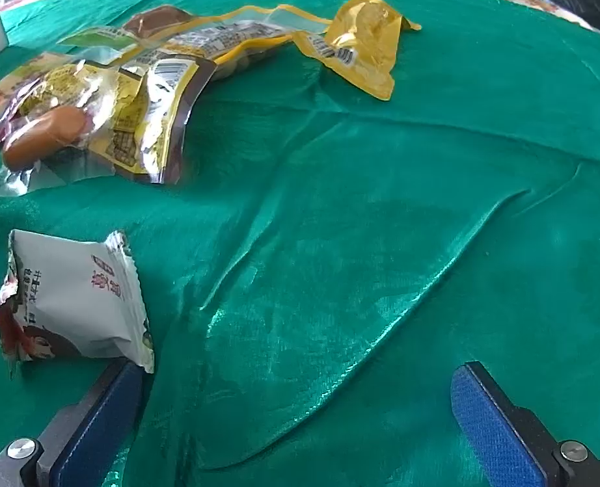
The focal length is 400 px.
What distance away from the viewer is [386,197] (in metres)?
0.159

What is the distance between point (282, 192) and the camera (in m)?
0.161

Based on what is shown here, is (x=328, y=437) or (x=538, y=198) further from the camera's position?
(x=538, y=198)

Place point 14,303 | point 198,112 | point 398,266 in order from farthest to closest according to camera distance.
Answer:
point 198,112, point 398,266, point 14,303

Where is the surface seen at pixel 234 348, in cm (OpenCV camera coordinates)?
(-2.0, 3.2, 11.8)

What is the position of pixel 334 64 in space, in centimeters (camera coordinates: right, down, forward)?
(1.9, -9.7, 20.2)

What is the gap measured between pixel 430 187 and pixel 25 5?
74.4 cm

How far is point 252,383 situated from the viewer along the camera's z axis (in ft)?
0.364

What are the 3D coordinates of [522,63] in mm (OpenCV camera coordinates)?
(180, -146, 263)

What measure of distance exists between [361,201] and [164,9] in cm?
20.9

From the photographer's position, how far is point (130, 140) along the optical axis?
170 millimetres

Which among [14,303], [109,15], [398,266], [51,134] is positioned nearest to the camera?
[14,303]

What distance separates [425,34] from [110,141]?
0.838 ft

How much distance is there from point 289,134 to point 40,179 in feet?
0.420

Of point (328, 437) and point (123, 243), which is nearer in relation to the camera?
point (328, 437)

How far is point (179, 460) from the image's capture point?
0.095 meters

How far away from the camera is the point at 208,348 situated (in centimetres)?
11.8

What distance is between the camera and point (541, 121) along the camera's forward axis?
0.204 meters

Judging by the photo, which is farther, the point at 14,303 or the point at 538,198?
the point at 538,198

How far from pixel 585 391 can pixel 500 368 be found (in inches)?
1.40

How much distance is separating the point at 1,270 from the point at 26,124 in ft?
0.271

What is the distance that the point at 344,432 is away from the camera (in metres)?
0.102

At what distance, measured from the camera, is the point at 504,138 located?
7.46 inches
